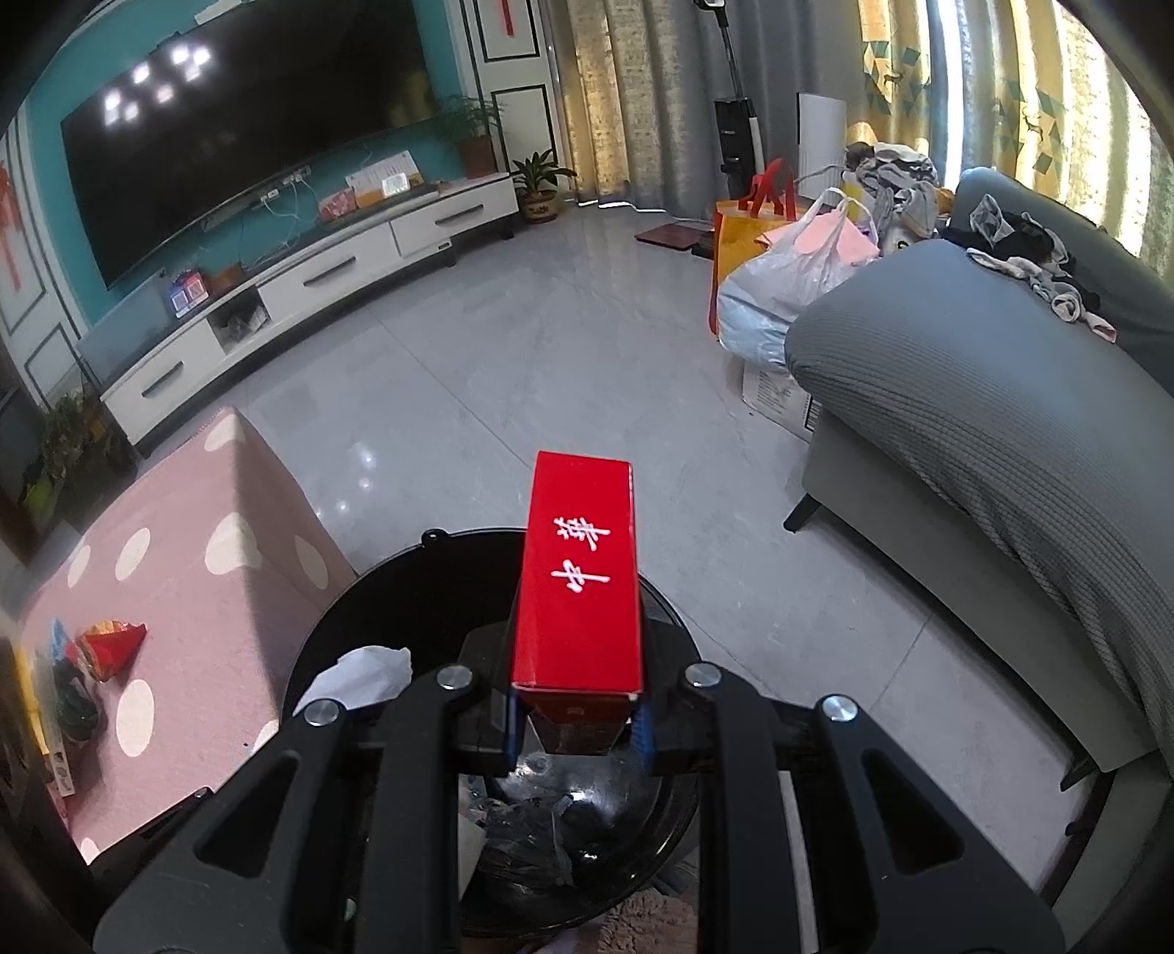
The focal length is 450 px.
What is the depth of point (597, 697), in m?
0.076
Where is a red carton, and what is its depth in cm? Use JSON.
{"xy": [577, 637], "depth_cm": 8.0}
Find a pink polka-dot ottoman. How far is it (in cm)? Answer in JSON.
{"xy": [218, 555], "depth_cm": 27.5}
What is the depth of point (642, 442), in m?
0.904
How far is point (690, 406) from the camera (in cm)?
95.8
